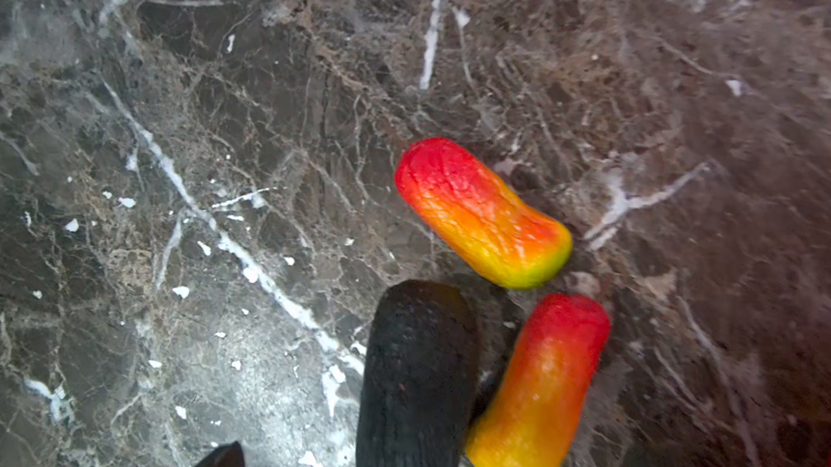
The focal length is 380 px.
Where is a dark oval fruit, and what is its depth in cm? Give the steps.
Location: (421, 371)
Edge pixels: (360, 401), (469, 416)
Apparent size = √((469 - 360)² + (416 - 401)²) = 110 px
Real size ≈ 4.1 cm
Distance from the camera = focal length × real size / apparent size = 380 × 4.1 / 110 = 14.2 cm
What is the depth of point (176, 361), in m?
0.187
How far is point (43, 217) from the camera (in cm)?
19.9
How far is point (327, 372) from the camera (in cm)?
18.2
